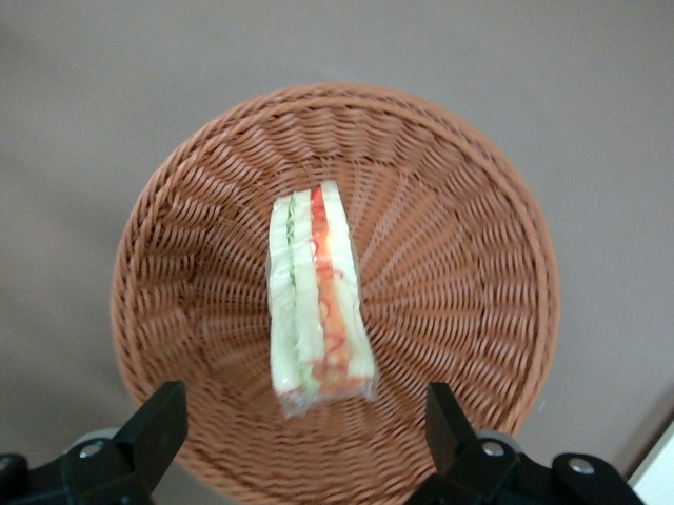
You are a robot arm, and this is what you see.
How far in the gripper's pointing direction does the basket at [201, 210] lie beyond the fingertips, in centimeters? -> 13.4 cm
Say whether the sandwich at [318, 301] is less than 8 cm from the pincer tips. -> yes
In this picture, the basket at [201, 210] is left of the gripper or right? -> left
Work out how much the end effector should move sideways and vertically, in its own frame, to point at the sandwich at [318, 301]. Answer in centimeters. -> right 0.1 cm, then up 2.1 cm
